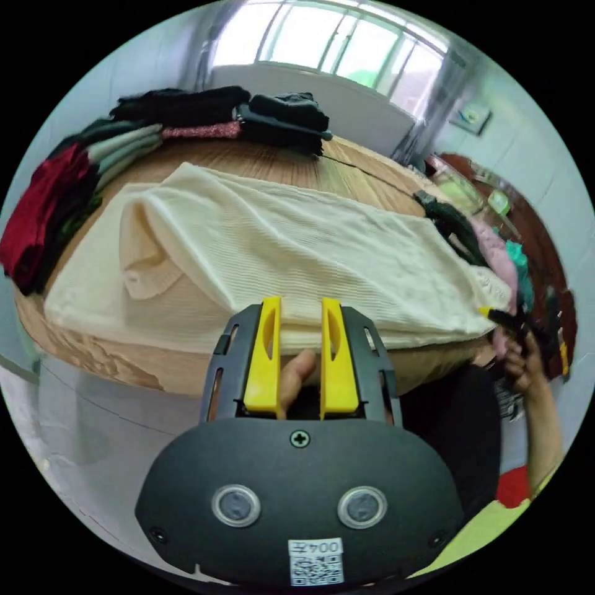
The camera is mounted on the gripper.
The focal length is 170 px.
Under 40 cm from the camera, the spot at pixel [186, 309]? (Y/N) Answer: Y
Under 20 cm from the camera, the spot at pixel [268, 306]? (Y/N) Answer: Y
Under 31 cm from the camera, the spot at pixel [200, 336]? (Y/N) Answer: Y
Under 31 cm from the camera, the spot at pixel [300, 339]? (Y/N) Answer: Y
